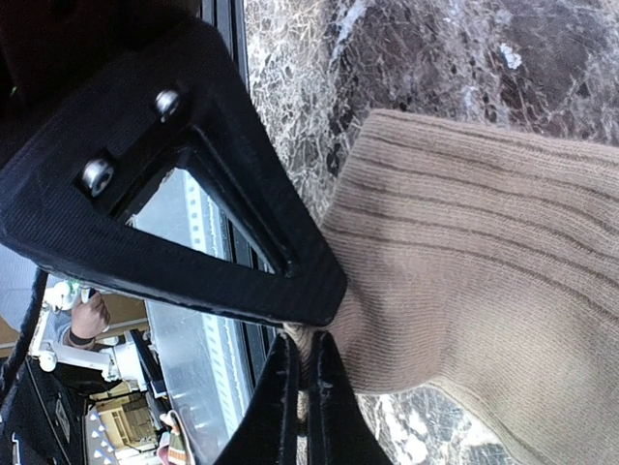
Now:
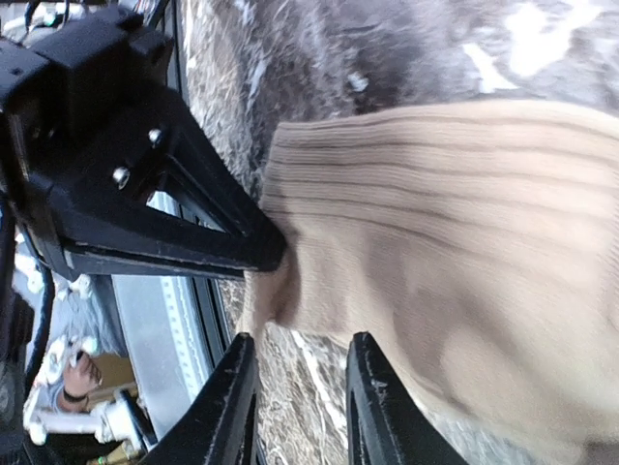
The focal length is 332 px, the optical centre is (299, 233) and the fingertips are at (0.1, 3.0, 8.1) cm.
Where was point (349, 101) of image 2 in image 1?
[495, 77]
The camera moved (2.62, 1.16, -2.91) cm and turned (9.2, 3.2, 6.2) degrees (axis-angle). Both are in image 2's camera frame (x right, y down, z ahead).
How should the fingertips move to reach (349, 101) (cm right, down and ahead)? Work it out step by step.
Match in image 1: (495, 77)
Lens distortion: too large to triangulate
Depth ≈ 10.9 cm
Right of the camera ≈ 1.7 cm
Down from the camera ≈ -4.6 cm
Offset = (right, down, depth) - fingertips = (1.7, -4.6, 10.9) - (0.1, 3.0, 8.1) = (1.6, -7.6, 2.8) cm
Between the fingers? no
